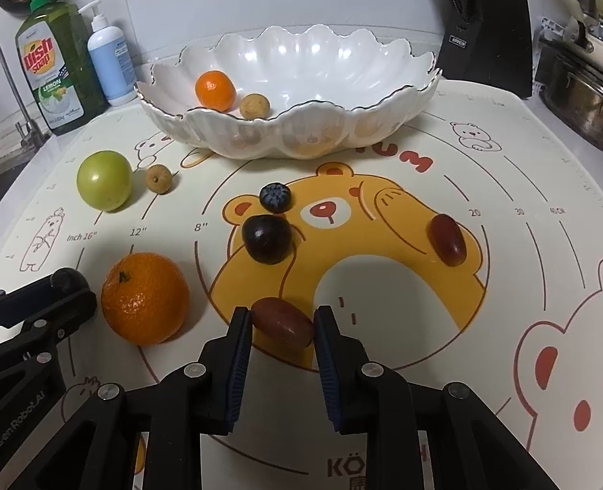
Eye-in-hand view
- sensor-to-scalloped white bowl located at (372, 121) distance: 0.17 meters
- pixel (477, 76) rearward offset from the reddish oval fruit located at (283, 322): 0.21 meters
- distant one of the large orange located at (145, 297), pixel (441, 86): Pixel (441, 86)
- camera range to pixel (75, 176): 0.24 meters
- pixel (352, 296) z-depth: 0.15 meters
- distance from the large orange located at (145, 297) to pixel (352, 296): 0.10 meters
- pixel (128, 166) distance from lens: 0.19 meters
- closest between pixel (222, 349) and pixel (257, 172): Pixel (222, 349)
